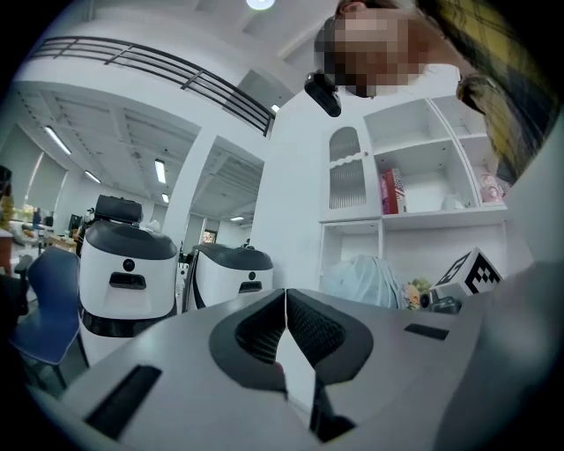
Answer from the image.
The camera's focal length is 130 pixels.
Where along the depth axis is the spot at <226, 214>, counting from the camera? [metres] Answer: Approximately 5.569 metres
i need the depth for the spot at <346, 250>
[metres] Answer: Approximately 0.743 metres
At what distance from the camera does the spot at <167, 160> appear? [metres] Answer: Approximately 2.082 metres
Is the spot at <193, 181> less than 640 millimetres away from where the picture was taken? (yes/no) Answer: No
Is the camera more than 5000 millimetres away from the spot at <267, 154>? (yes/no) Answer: No
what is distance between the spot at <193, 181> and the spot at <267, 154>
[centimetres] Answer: Approximately 115.0 centimetres
